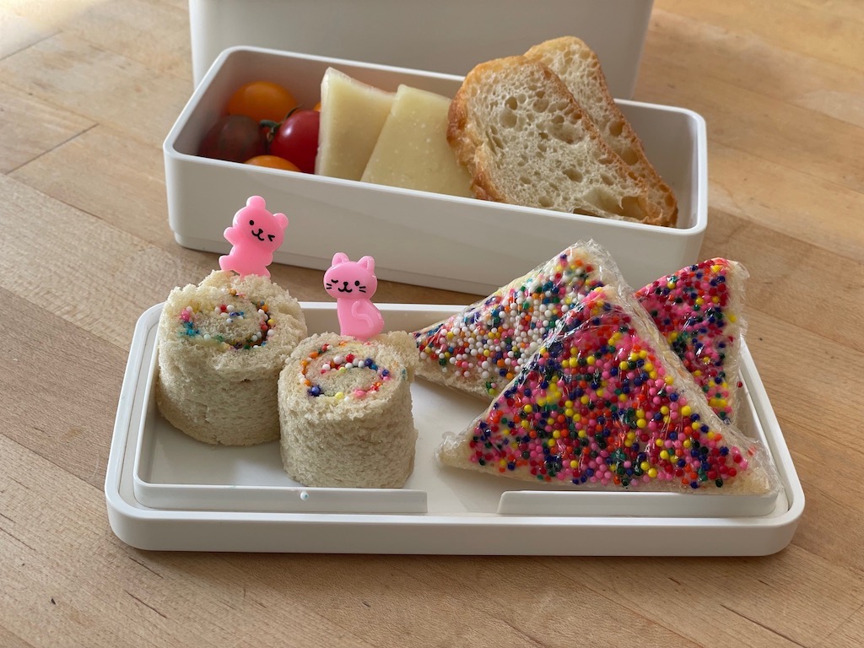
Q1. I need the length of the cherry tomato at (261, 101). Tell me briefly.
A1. The overall length of the cherry tomato at (261, 101) works out to 0.025 meters.

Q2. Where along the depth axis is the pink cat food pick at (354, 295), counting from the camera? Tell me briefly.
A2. The camera is separated from the pink cat food pick at (354, 295) by 0.424 meters.

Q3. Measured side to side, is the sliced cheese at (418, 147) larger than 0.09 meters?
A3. nope

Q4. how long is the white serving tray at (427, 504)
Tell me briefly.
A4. The estimated length of the white serving tray at (427, 504) is 0.188 meters.

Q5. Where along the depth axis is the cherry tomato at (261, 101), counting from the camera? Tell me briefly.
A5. The range from the camera to the cherry tomato at (261, 101) is 0.558 meters.

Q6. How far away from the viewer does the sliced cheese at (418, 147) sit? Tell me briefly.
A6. From the viewpoint of this photo, the sliced cheese at (418, 147) is 0.520 meters away.

